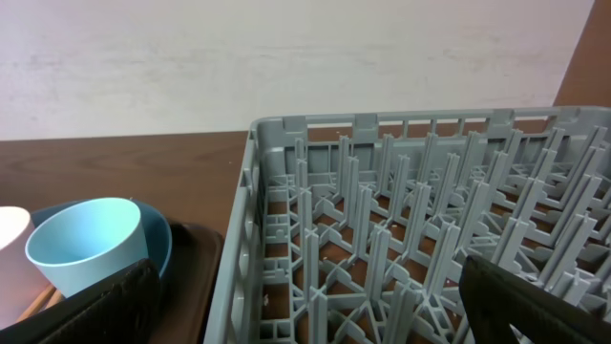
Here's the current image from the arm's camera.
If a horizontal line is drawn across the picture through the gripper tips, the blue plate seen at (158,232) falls above it.
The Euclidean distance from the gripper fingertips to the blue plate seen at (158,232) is 252 millimetres.
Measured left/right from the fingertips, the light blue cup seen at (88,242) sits 189 millimetres left.
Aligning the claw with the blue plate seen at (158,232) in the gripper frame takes 143 millimetres left and 109 millimetres down.
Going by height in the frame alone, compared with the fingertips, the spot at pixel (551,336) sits lower.
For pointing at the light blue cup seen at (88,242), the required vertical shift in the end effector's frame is down.
